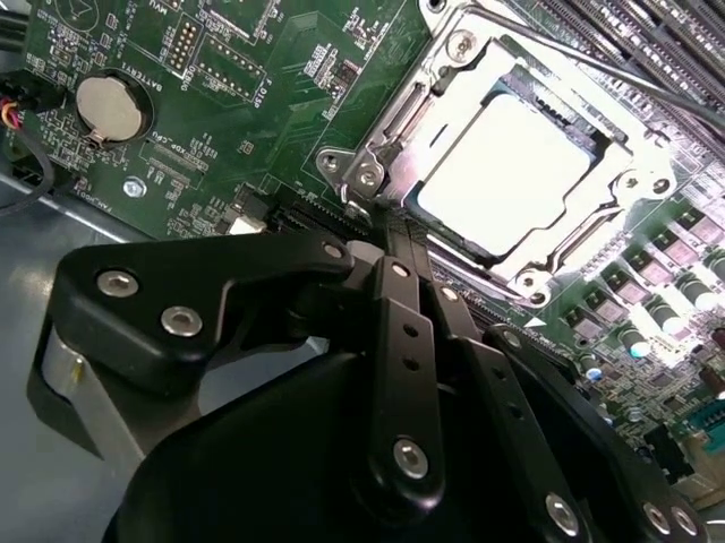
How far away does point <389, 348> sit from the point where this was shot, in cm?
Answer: About 8 centimeters from the camera.
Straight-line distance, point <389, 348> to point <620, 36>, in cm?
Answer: Estimated: 11 centimeters.
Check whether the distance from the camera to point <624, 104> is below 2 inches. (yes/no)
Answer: no
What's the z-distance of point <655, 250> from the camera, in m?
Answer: I'd say 0.16 meters.
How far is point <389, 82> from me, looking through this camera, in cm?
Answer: Maybe 13 centimeters.
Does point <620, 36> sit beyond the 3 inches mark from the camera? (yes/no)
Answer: yes
